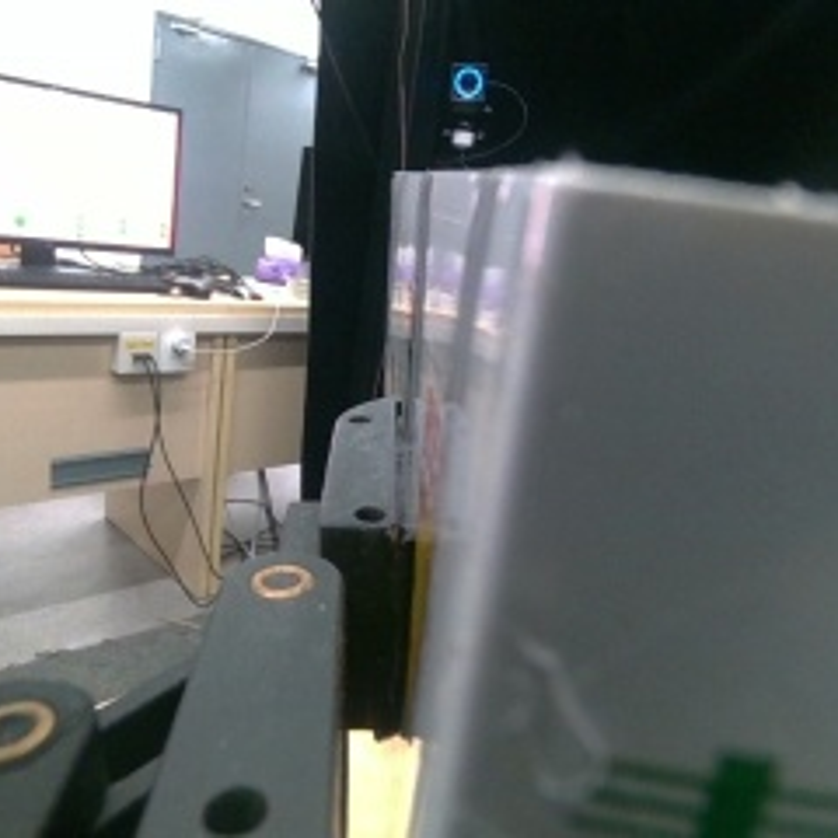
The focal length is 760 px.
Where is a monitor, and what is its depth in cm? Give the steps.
Position in the image: (40, 165)
Edges: (14, 243), (45, 85)
Apparent size = √((45 - 14)² + (243 - 85)²) = 161 px
Actual size ≈ 35.7 cm
Depth = focal length · actual size / apparent size = 760 · 35.7 / 161 = 168.5 cm
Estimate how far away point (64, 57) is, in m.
4.382
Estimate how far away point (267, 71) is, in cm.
535.0
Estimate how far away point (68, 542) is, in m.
2.089
